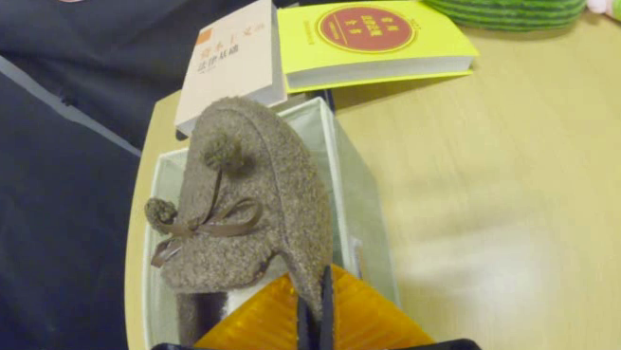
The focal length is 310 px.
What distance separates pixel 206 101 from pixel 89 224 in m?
0.694

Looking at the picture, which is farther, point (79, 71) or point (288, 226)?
point (79, 71)

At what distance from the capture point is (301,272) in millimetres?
122

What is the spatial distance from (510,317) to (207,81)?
0.526 m

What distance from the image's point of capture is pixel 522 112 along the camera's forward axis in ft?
1.032

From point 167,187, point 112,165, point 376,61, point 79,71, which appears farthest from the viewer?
point 112,165

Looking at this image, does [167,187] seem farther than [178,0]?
No

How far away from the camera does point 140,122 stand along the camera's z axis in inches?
33.61

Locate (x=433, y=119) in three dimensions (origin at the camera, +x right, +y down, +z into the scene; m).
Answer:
(0.163, -0.082, 0.373)

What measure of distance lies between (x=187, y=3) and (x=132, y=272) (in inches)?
25.04

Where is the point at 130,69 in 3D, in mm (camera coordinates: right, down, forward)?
(-480, -306, 659)

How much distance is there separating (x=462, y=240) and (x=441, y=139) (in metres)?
0.146

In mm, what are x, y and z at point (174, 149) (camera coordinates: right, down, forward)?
(-281, -56, 587)

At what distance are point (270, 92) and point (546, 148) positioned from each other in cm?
35.3

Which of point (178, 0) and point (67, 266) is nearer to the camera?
point (178, 0)

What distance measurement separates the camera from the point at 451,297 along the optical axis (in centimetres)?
27.6

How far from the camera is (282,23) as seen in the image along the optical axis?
0.404m

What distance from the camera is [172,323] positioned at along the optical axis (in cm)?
23.1

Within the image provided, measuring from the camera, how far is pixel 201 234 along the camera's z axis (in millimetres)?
137

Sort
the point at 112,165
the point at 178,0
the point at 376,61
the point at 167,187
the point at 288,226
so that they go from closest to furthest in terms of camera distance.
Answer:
the point at 288,226
the point at 167,187
the point at 376,61
the point at 178,0
the point at 112,165

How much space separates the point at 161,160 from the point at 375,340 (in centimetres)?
28.0

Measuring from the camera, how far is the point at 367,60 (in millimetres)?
341

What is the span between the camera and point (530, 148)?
295mm
